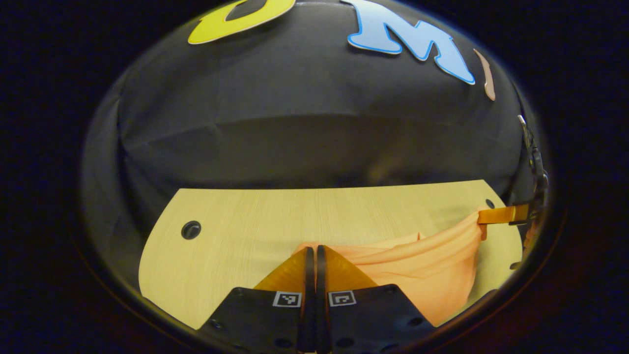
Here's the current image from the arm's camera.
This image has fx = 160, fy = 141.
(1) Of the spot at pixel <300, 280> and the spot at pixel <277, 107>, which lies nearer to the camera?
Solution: The spot at pixel <300, 280>
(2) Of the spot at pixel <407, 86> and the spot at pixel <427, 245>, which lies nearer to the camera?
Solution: The spot at pixel <427, 245>
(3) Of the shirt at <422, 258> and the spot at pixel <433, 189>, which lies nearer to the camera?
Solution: The shirt at <422, 258>
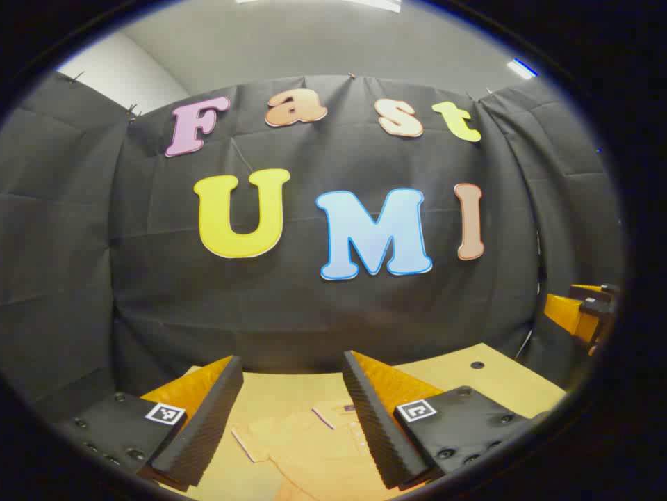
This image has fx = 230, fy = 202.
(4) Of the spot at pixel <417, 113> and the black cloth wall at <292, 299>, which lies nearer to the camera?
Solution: The black cloth wall at <292, 299>
